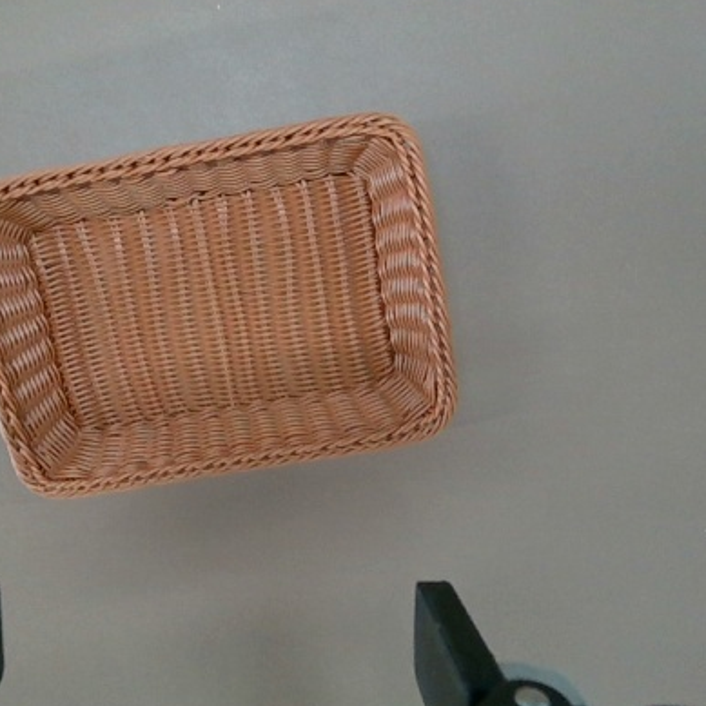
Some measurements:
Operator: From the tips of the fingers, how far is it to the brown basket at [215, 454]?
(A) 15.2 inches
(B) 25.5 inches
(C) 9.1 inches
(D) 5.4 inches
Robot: (A) 15.2 inches
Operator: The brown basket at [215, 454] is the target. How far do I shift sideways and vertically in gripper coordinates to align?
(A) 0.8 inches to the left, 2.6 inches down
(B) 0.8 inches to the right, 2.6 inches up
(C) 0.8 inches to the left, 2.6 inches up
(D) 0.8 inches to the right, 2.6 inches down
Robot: (A) 0.8 inches to the left, 2.6 inches down
